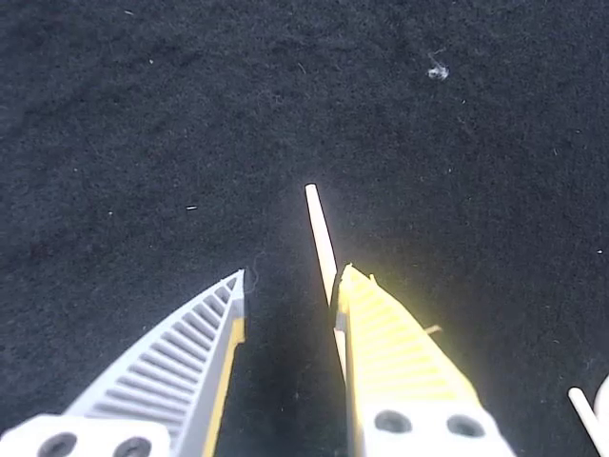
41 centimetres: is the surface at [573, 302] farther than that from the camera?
nope
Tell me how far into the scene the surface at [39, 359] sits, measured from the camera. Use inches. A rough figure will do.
5 inches or so.
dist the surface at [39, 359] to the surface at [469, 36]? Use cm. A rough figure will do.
Around 20 centimetres.
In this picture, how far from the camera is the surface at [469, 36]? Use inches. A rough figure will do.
Around 7 inches.
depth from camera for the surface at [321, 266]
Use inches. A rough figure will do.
Around 6 inches.
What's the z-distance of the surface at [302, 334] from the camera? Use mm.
About 152 millimetres.
